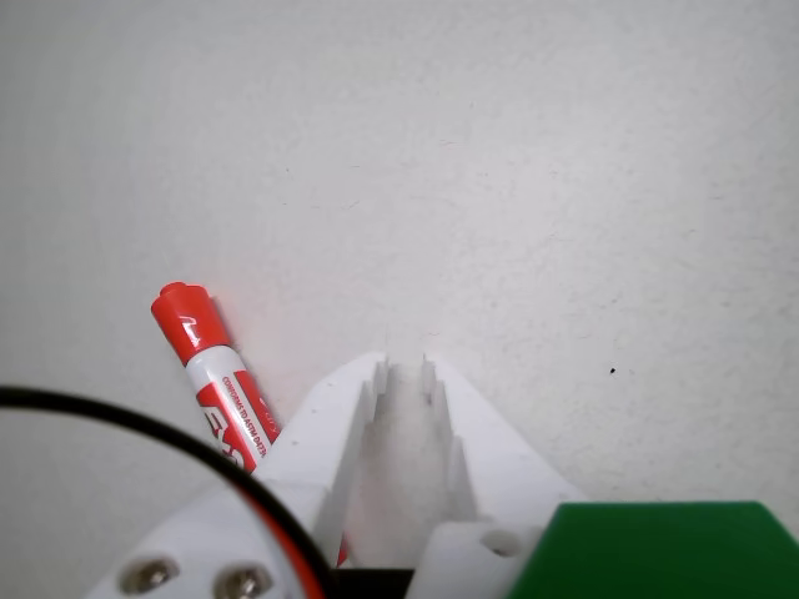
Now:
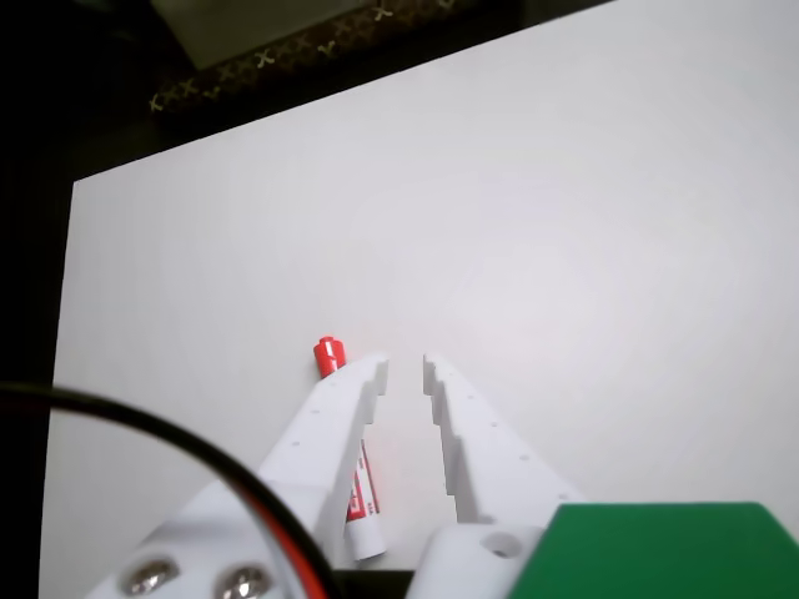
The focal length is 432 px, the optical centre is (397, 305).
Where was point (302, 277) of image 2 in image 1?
[100, 204]
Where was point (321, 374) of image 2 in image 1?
[167, 346]
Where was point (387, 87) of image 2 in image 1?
out of view
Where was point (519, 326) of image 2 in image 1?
[448, 133]
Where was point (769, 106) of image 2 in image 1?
out of view
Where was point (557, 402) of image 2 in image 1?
[555, 244]
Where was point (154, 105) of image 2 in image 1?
out of view
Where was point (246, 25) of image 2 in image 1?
out of view
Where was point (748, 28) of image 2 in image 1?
out of view
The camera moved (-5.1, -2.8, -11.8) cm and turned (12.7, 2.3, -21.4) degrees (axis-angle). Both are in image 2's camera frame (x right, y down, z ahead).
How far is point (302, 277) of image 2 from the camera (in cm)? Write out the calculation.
In image 1: (100, 204)
Lens distortion: small
Without the rotation = (100, 204) rotated by (-12.7, -2.3, 21.4) degrees = (130, 197)
Parallax in x = 130 − 302 = -172 px
Pixels from centre = 130 − 397 = -267 px
Depth = (focal length × move right − pixels from centre × move ahead) / parallax = (432 × (-5.1) − (-267) × (-11.8)) / (-172) = (-2203.2 − 3150.6) / (-172) = -5353.8 / (-172) = 31.1 cm
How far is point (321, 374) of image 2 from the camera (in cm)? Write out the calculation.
In image 1: (167, 346)
Lens distortion: small
Without the rotation = (167, 346) rotated by (-12.7, -2.3, 21.4) degrees = (122, 350)
Parallax in x = 122 − 321 = -199 px
Pixels from centre = 122 − 397 = -275 px
Depth = (focal length × move right − pixels from centre × move ahead) / parallax = (432 × (-5.1) − (-275) × (-11.8)) / (-199) = (-2203.2 − 3245) / (-199) = -5448.2 / (-199) = 27.4 cm
